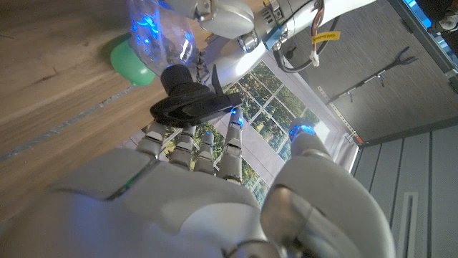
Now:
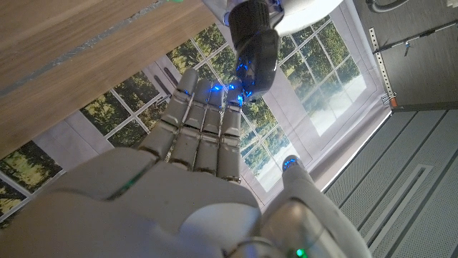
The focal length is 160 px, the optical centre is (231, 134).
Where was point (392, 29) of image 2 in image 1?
[334, 85]
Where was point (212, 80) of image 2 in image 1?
hidden
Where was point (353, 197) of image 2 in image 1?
hidden
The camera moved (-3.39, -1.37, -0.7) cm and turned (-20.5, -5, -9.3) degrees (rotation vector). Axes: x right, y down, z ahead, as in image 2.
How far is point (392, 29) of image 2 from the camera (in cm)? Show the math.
In image 1: (334, 85)
Lens distortion: small, but non-square pixels can throw off triangulation
Depth by eye ≈ 148.9 cm
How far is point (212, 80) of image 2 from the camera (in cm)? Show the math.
In image 1: hidden, so can't triangulate
Depth by eye ≈ 64.0 cm
